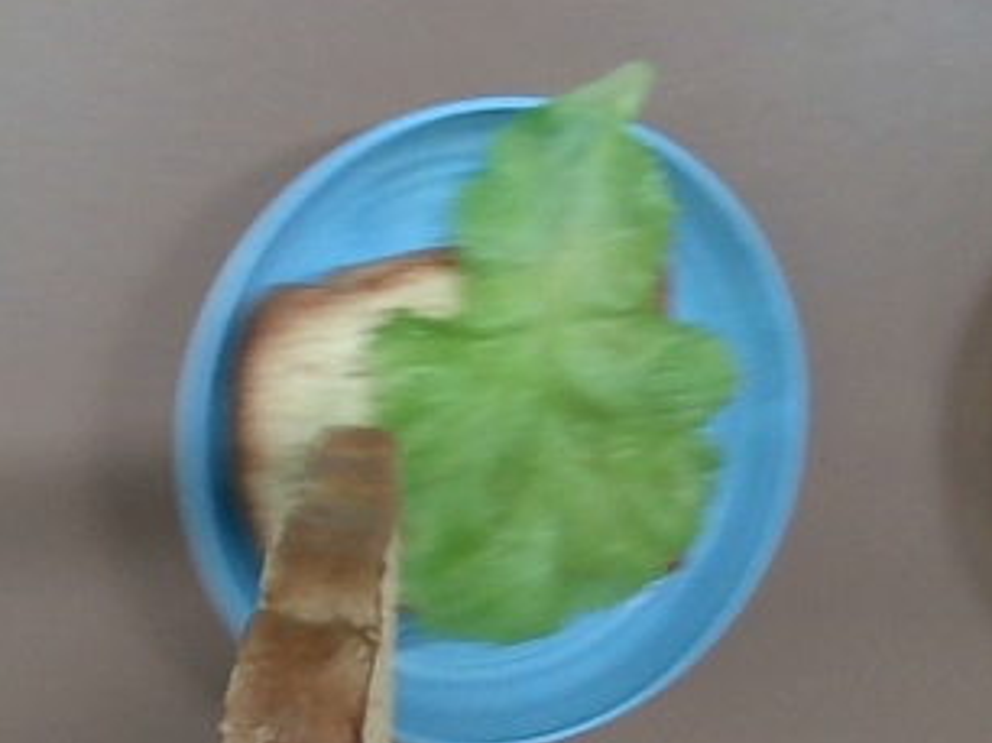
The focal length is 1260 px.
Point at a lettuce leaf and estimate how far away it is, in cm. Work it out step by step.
Pixel: (546, 410)
Endpoints: (517, 118), (587, 609)
Size in the image = √((587 − 517)² + (609 − 118)²) = 496 px
True size ≈ 14.9 cm
Distance from the camera = focal length × true size / size in the image = 1260 × 14.9 / 496 = 37.9 cm
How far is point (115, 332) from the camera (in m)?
0.36
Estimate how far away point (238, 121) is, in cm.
36.2
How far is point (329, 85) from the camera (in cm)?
36.8
